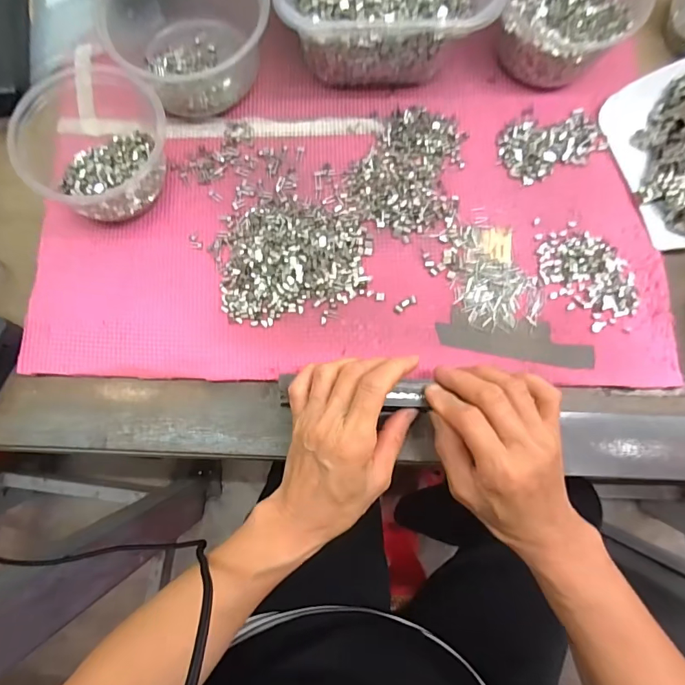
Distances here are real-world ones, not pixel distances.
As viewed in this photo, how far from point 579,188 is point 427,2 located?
19.5 cm

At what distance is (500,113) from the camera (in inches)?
16.87

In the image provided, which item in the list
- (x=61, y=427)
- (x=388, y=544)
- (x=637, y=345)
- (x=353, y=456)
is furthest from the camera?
(x=388, y=544)

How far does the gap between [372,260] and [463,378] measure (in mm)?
127

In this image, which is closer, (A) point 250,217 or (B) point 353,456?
(B) point 353,456

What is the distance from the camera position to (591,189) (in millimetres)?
415

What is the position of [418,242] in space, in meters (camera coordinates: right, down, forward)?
(0.062, -0.082, 0.388)

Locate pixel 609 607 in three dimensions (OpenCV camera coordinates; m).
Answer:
(0.172, 0.173, 0.287)

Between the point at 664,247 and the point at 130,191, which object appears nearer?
the point at 130,191

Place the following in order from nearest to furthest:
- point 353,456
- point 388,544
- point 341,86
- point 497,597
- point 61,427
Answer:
point 353,456 < point 61,427 < point 341,86 < point 497,597 < point 388,544

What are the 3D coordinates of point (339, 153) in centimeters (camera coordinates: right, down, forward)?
(-0.5, -16.3, 40.8)

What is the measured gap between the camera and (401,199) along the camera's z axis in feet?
1.284

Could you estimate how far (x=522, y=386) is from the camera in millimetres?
311

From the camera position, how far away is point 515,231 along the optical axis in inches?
15.66

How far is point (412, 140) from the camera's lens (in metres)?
0.409

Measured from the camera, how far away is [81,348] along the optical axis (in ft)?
1.119

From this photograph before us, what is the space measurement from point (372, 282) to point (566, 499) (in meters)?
0.214

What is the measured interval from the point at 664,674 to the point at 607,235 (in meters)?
0.320

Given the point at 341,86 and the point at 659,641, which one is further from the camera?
the point at 341,86

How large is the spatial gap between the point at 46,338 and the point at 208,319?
13.2 cm

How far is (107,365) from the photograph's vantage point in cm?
34.1

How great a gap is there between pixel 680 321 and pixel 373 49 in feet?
1.090

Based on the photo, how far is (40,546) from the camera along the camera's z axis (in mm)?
940
